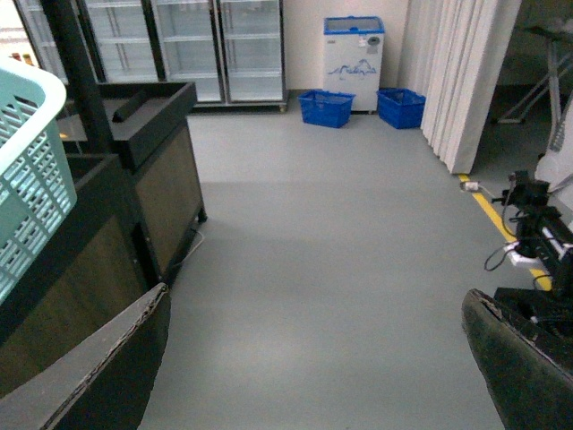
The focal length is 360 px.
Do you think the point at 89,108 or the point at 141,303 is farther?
the point at 89,108

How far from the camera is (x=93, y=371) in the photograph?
0.219 ft

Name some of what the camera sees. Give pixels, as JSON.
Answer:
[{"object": "basket", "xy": [27, 161]}, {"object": "white freezer", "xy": [354, 54]}, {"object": "dark display stand", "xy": [135, 134]}]

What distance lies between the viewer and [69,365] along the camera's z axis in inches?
2.70

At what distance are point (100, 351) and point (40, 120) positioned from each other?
0.350 metres

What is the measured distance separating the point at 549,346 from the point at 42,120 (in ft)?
1.337

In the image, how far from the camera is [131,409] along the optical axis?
8.0 centimetres

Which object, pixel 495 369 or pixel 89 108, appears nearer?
pixel 495 369

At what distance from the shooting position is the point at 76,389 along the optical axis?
62 millimetres

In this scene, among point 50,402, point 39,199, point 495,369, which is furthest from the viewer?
point 39,199

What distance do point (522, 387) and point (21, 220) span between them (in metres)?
0.423

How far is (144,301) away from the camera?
8.8 centimetres

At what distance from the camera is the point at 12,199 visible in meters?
0.331

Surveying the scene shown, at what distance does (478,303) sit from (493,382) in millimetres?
19

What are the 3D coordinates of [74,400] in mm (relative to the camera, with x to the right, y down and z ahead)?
(-37, 32, 62)

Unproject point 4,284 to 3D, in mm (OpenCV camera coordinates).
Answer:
(-299, 69, 373)

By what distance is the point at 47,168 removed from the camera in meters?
0.373

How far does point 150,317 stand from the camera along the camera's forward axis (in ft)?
0.278
